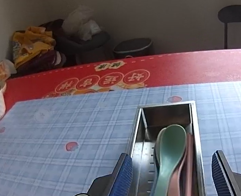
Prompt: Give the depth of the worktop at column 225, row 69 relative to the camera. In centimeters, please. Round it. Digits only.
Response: 48

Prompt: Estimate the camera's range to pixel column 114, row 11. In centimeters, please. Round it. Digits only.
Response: 130

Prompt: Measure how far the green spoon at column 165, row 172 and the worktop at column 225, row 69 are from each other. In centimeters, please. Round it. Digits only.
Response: 35

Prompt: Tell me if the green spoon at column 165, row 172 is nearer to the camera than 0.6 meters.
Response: Yes

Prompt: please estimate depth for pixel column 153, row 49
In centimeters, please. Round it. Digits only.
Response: 127

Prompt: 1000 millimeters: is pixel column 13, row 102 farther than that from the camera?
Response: No

